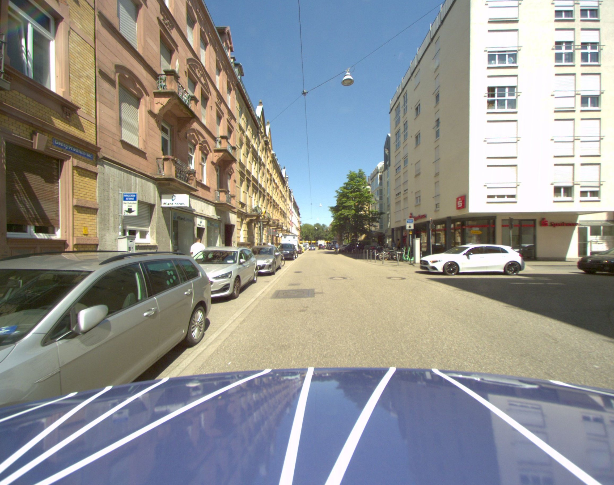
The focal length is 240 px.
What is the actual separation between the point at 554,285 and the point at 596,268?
4.65 m

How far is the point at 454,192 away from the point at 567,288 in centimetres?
974

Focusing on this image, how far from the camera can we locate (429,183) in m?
20.2

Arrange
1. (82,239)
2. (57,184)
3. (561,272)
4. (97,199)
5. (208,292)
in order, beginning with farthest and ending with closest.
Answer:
(561,272), (97,199), (82,239), (57,184), (208,292)

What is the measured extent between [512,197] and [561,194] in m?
2.99

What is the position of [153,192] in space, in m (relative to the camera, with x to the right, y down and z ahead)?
(-6.27, -2.03, 10.08)

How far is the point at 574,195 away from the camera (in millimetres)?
14525

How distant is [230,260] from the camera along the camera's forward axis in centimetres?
732

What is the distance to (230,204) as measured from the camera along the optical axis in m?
17.3

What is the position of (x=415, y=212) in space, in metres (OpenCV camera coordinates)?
(10.36, -2.85, 22.94)

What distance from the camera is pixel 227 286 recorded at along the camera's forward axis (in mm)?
6236

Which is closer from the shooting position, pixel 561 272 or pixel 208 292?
pixel 208 292

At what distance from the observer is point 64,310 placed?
3.07 meters

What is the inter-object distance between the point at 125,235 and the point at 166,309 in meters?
7.66

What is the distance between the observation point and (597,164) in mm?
14236

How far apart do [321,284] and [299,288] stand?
3.25 ft

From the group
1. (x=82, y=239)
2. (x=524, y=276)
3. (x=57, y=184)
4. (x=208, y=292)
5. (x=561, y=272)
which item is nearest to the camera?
(x=208, y=292)

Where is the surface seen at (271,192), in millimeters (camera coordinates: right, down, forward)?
(-5588, -7882, 38482)

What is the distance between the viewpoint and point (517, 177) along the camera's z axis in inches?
566

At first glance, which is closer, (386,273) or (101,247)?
(101,247)

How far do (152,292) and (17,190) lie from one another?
5.62m

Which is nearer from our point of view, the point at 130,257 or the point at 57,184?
the point at 57,184

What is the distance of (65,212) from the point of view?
21.5ft
